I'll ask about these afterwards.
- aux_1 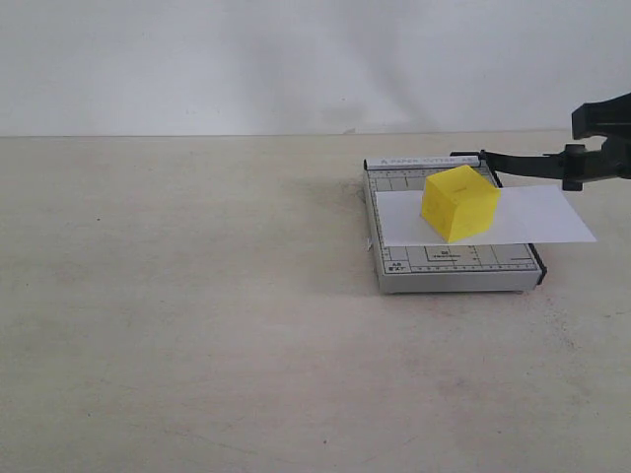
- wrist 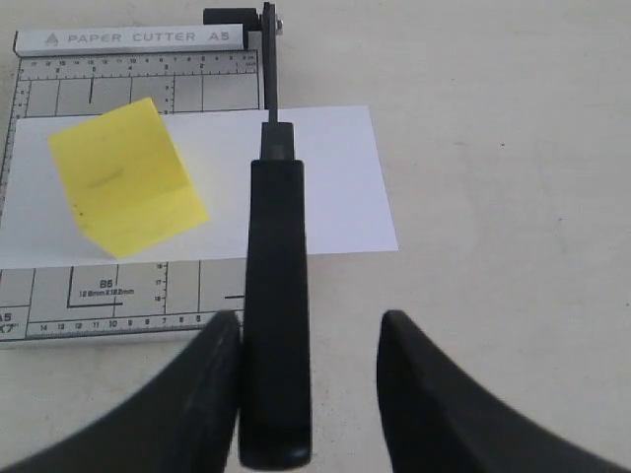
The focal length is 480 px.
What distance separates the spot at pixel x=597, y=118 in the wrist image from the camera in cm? 38.7 cm.
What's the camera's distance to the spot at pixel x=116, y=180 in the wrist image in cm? 25.8 cm.
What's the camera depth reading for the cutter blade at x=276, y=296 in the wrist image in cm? 12.8 cm.
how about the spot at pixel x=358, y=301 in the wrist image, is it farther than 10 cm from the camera Yes.
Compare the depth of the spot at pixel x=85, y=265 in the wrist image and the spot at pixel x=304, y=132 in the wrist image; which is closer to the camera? The spot at pixel x=85, y=265 in the wrist image.
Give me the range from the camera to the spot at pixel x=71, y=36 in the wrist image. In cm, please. 35.4 cm.
